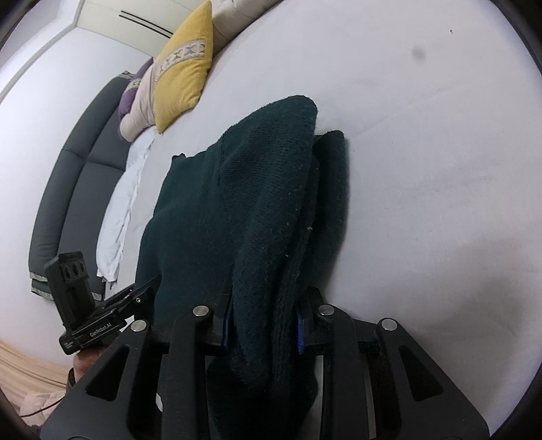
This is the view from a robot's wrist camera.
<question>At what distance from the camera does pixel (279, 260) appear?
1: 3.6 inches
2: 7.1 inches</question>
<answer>1</answer>
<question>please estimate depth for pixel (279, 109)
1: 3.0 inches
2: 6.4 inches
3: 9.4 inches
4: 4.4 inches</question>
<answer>4</answer>
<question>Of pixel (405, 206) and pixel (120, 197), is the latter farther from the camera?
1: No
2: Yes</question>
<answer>2</answer>
